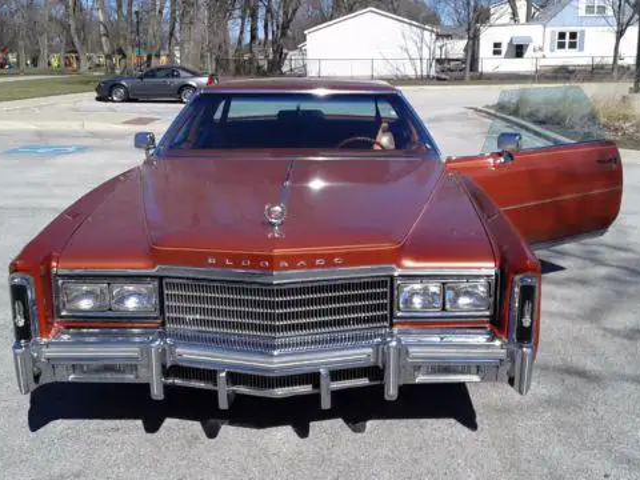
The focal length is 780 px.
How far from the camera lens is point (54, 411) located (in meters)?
3.89

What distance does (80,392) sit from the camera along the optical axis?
162 inches

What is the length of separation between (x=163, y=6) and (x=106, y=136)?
26.3 m

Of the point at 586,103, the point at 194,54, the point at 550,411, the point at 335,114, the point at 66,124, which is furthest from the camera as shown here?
the point at 194,54

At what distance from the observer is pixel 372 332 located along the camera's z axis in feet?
10.8

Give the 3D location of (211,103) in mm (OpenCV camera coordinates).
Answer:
(-720, -905, 5141)

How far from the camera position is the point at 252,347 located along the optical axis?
3.20m

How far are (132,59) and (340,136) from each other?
4923 centimetres

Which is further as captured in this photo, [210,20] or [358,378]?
[210,20]

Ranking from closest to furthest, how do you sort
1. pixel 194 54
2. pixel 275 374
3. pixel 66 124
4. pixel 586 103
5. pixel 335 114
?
1. pixel 275 374
2. pixel 335 114
3. pixel 586 103
4. pixel 66 124
5. pixel 194 54

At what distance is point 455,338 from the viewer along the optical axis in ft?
10.7

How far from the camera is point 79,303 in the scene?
3.30 meters

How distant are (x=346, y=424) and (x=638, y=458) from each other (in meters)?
1.31

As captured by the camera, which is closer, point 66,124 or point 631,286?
point 631,286

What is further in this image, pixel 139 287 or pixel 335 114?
pixel 335 114

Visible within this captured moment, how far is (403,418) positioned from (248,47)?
5230 cm

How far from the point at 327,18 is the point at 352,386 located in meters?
73.8

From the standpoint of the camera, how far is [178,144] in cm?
491

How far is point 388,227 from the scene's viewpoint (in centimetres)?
340

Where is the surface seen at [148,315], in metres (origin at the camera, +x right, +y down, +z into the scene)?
(-0.73, 0.32, 3.29)

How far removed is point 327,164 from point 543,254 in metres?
3.31

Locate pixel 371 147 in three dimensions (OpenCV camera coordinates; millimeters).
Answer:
(322, -581, 4885)

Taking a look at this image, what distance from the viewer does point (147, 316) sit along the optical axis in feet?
10.8
